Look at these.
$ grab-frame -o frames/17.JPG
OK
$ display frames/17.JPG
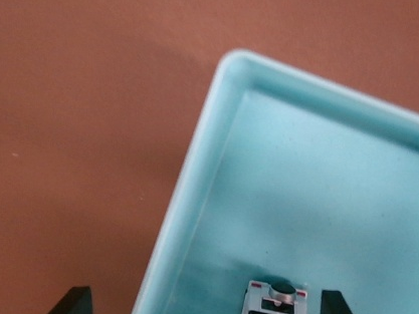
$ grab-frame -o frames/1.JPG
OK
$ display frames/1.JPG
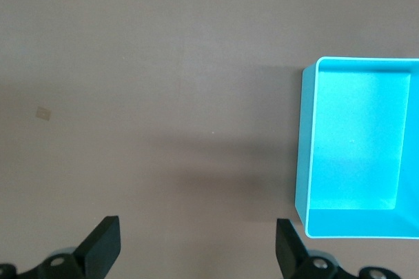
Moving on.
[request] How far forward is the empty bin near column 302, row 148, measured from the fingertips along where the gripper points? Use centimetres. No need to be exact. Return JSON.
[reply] {"answer_cm": 35}
